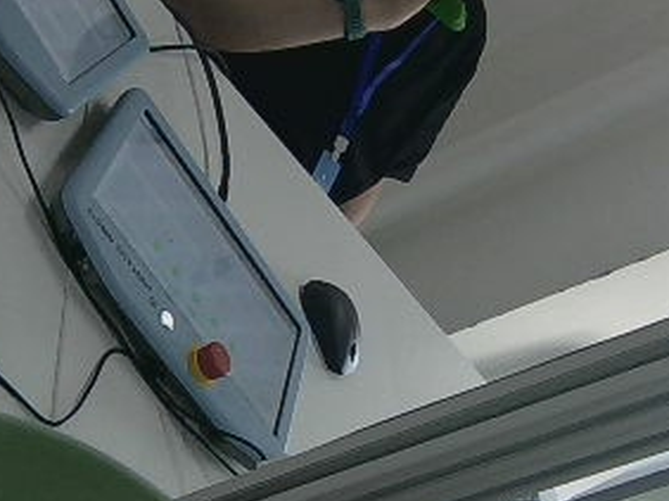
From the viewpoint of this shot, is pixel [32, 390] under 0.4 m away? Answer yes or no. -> No
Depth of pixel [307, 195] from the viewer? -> Around 1.32 m
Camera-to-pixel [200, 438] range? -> Around 0.88 m
